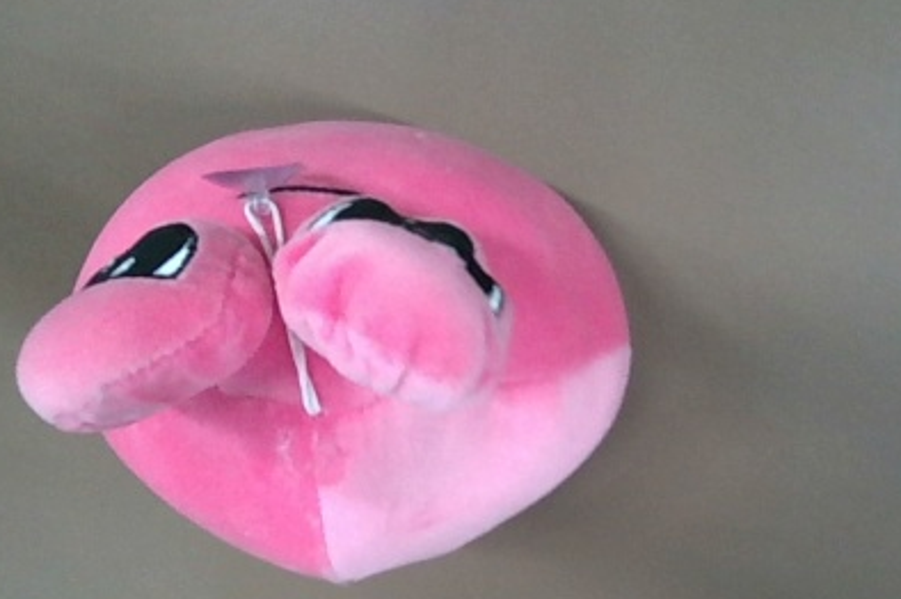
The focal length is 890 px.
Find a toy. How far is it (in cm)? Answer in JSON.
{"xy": [346, 332], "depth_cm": 18.1}
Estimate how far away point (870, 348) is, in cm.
34.3
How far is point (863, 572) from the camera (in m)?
0.383
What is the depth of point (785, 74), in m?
0.309
